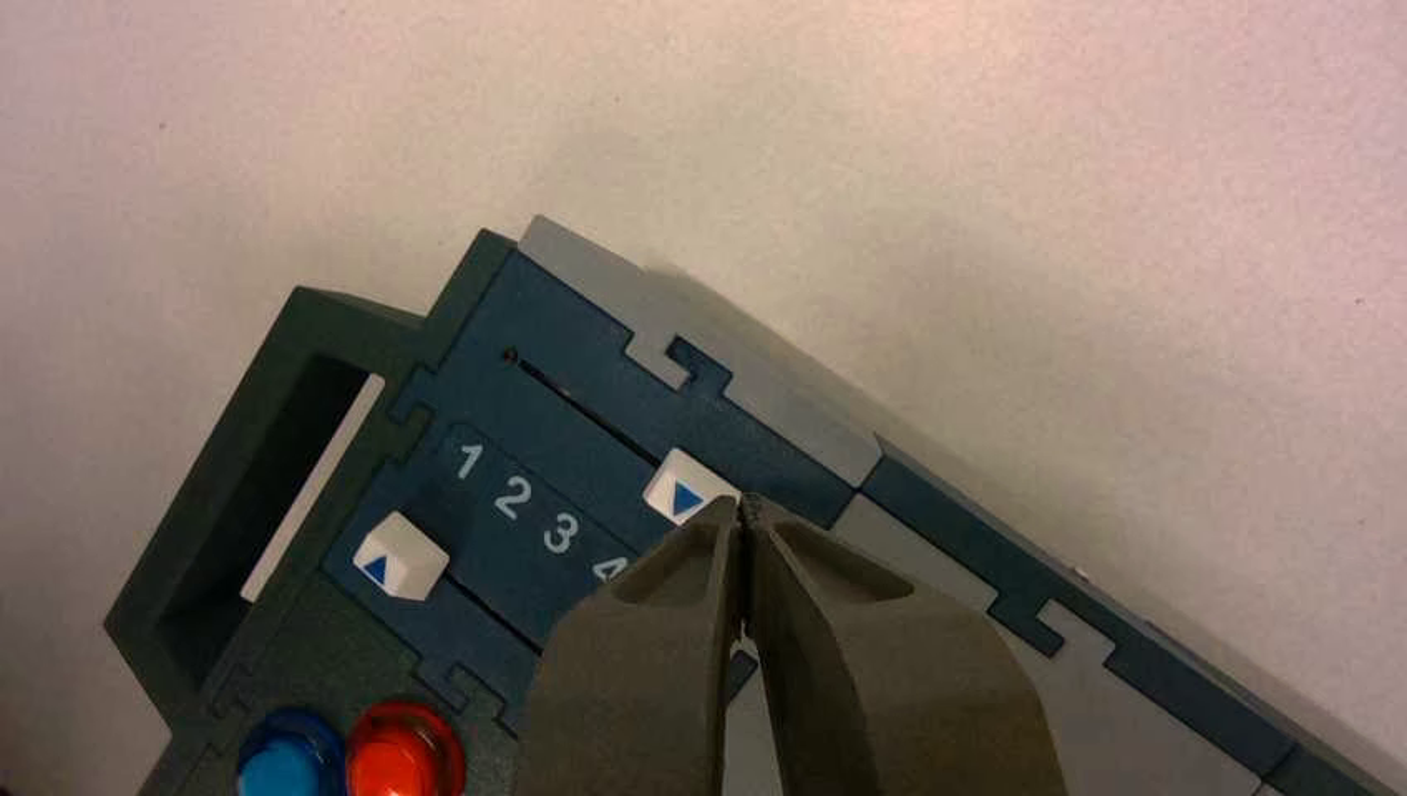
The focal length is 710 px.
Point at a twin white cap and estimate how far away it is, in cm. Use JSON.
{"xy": [402, 556], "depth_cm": 16.5}
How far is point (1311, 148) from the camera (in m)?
0.21
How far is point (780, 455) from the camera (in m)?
0.16
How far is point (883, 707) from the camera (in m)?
0.07
